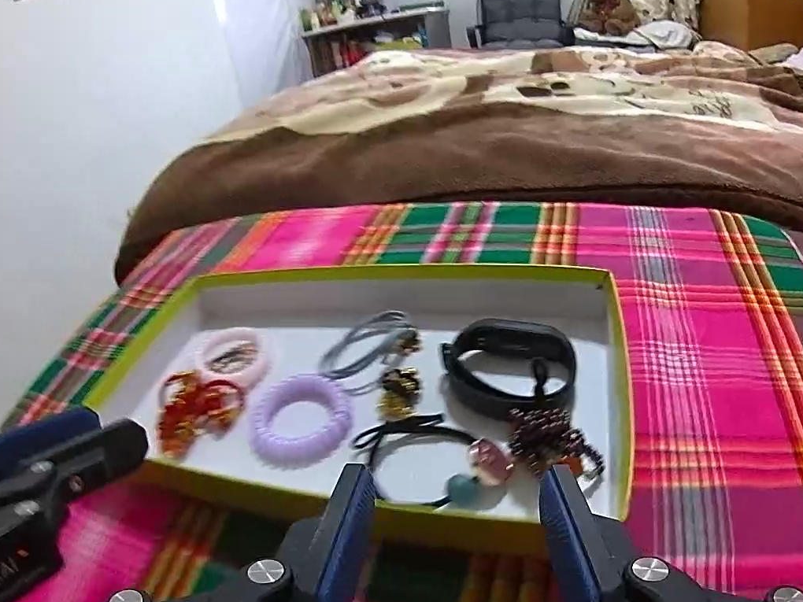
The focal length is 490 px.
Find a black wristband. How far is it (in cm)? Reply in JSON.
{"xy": [506, 337], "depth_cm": 24.0}
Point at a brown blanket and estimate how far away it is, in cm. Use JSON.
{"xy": [782, 145], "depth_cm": 61.6}
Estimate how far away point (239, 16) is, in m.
1.67
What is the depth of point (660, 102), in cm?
83.8
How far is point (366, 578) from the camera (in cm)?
17.0
